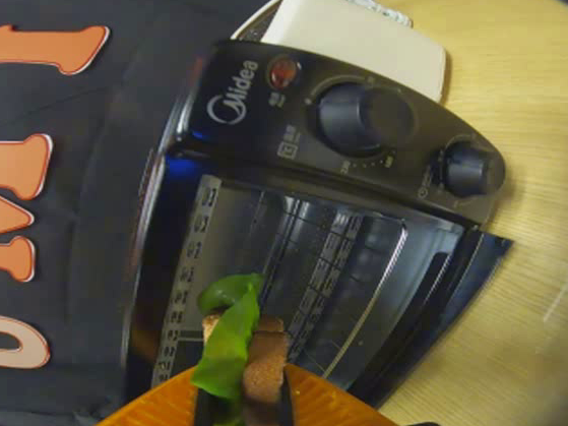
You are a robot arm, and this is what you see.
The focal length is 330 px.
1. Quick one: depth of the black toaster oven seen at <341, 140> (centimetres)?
I'd say 13 cm.
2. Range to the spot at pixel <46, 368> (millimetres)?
557 mm.
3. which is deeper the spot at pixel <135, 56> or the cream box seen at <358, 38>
The spot at pixel <135, 56> sits farther back.
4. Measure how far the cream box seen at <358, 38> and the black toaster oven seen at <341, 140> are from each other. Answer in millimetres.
Roughly 140 mm.
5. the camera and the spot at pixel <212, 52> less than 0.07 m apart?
No.
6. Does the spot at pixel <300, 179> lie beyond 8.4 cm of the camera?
Yes.
